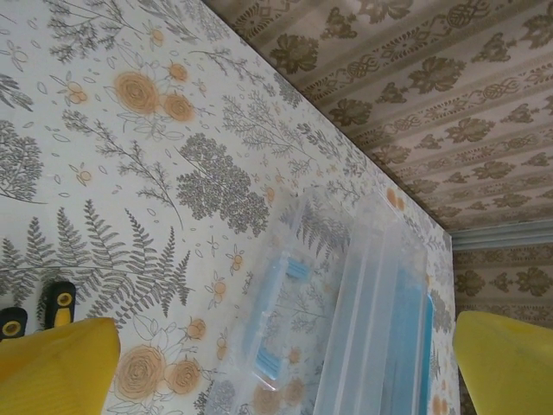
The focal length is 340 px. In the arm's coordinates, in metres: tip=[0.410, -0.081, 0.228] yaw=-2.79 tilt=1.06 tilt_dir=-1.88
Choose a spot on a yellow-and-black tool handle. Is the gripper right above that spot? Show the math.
Yellow-and-black tool handle: at (60, 296)
Spot straight below the gripper: (61, 322)
Offset right in the image ≈ -0.008 m
Offset up in the image ≈ 0.017 m
Image right, in the arm's axes = (cos(yaw), sin(yaw)) = (cos(-2.79), sin(-2.79)) = (-0.939, -0.344)
Image up, in the arm's axes = (-sin(yaw), cos(yaw)) = (0.344, -0.939)
Move = offset right * image right + offset up * image up = -0.008 * (-0.939, -0.344) + 0.017 * (0.344, -0.939) = (0.013, -0.013) m
New position = tip + move = (0.410, -0.081) + (0.013, -0.013) = (0.423, -0.094) m
Distance to move = sqrt(0.013^2 + (-0.013)^2) = 0.018 m
Lined up (within 0.02 m)? 0.018 < 0.02, so yes
